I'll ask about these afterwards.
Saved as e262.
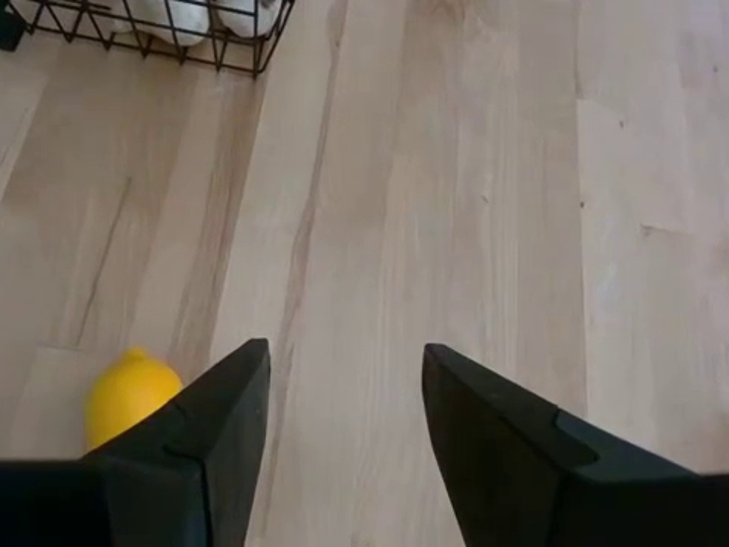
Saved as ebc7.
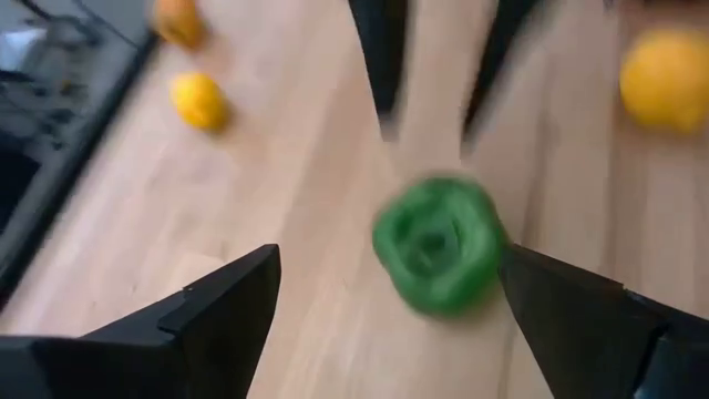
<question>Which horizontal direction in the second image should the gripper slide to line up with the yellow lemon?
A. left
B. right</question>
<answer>B.</answer>
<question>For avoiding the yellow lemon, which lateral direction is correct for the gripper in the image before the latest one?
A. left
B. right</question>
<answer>B.</answer>
